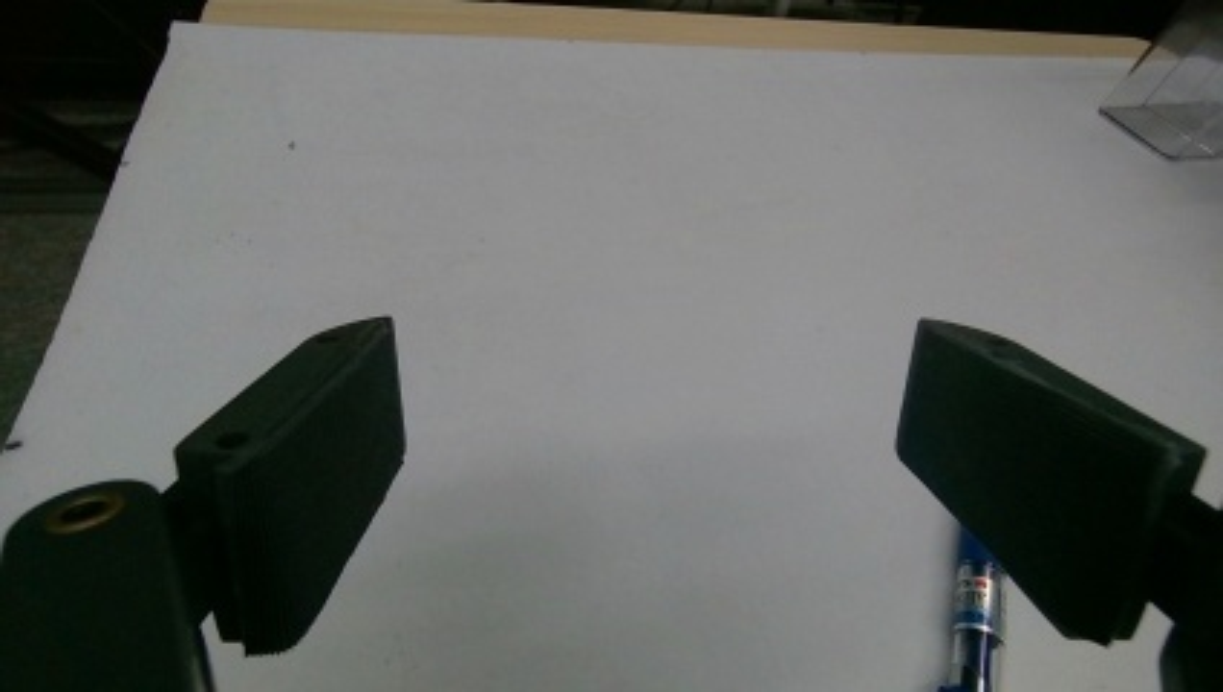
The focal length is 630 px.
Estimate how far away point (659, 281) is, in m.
0.24
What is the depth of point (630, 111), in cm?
32.3
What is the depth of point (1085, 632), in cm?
7.5
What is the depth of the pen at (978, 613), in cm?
16.4
